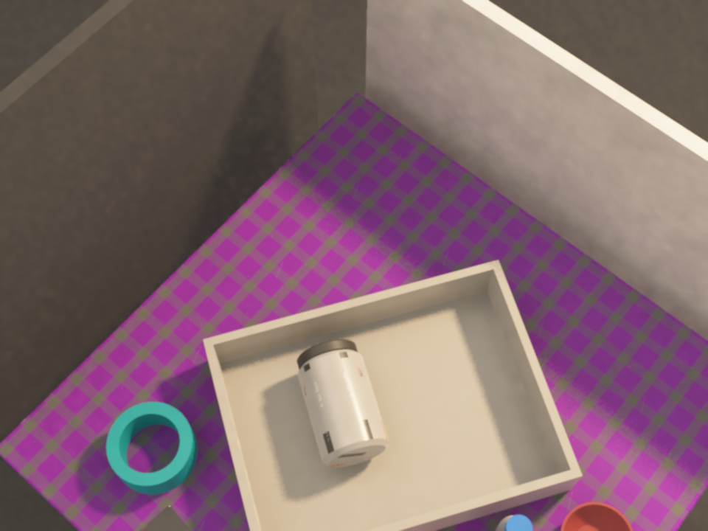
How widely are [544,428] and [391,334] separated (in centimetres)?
23.9

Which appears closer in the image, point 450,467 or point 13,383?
point 450,467

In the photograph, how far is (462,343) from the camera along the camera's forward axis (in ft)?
4.585

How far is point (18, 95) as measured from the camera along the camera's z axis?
1.102 meters

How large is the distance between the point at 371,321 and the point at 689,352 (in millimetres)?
430

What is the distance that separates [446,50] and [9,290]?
65.0cm

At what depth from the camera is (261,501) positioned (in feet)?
4.288

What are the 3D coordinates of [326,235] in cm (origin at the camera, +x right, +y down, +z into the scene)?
(-3.9, -4.2, 146.9)

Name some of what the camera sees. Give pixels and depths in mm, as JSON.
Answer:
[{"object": "jar", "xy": [341, 403], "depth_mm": 1272}]

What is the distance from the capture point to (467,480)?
1.319 metres

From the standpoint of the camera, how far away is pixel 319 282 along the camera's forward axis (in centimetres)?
143.9

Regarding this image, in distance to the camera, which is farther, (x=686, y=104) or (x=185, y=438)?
(x=686, y=104)

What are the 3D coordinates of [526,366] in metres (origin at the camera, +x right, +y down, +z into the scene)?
(0.222, 0.129, 1.327)

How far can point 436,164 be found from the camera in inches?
59.80

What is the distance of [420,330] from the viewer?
1405 millimetres

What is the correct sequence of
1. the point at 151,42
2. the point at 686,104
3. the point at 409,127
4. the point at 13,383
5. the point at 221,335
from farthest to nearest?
the point at 686,104 > the point at 409,127 > the point at 13,383 > the point at 221,335 > the point at 151,42

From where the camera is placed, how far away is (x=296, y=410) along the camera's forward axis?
4.454 ft

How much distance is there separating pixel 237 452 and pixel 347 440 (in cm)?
13.6
